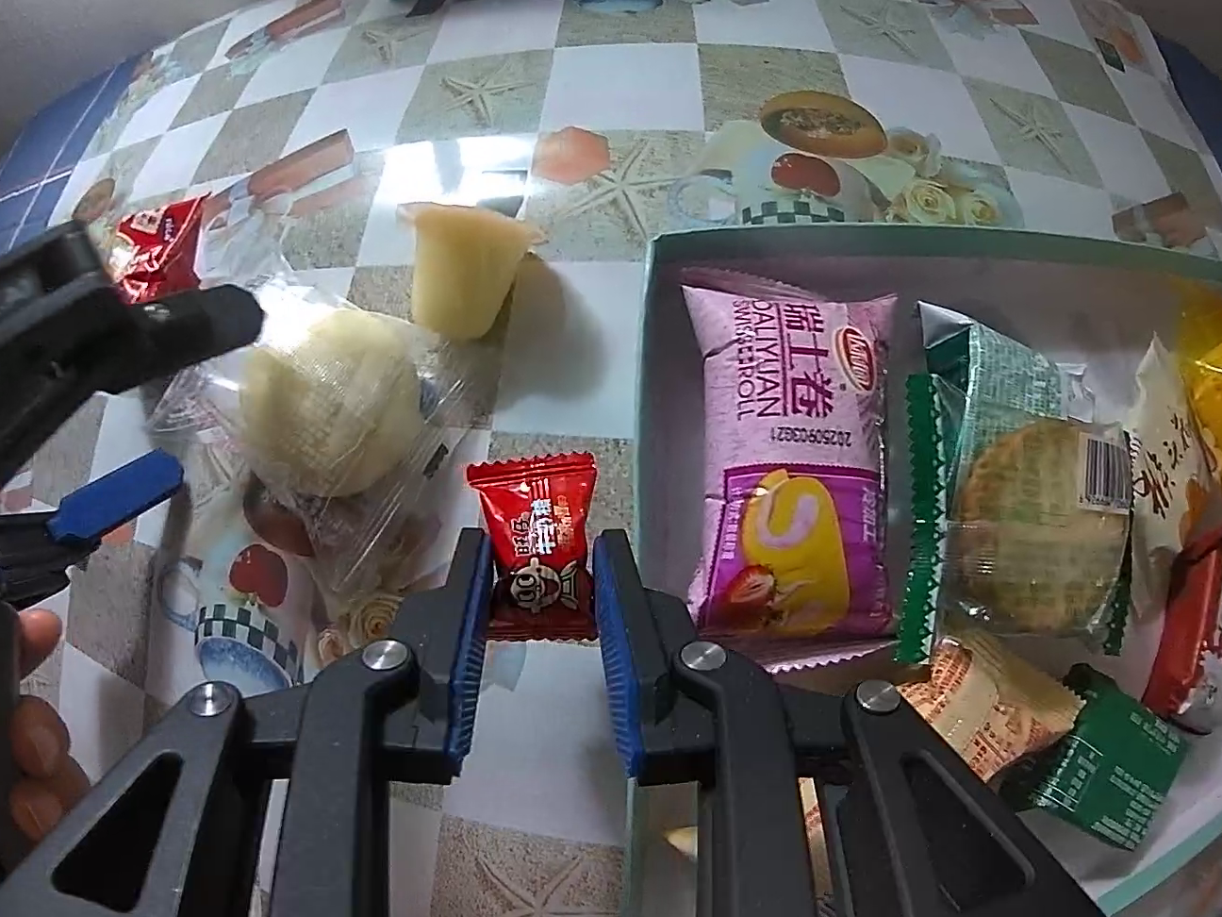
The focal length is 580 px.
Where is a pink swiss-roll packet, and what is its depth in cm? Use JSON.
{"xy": [795, 475], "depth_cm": 11.8}
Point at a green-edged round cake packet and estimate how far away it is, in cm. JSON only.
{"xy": [1026, 522], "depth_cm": 9.2}
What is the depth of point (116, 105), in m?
0.350
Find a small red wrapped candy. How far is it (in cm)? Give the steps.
Position in the image: (540, 541)
Opposite edges: (531, 457), (534, 641)
Size in the image = √((534 − 531)² + (641 − 457)²) = 184 px
Physical size ≈ 4.0 cm
Distance from the camera = focal length × physical size ÷ size in the image = 580 × 4.0 ÷ 184 = 12.6 cm
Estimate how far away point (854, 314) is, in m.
0.135
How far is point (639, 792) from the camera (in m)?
0.113
